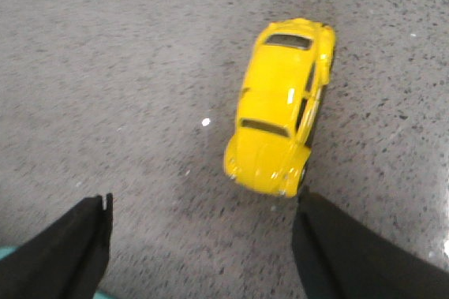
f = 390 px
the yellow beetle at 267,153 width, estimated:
4.6 centimeters
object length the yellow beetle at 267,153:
10.4 centimeters
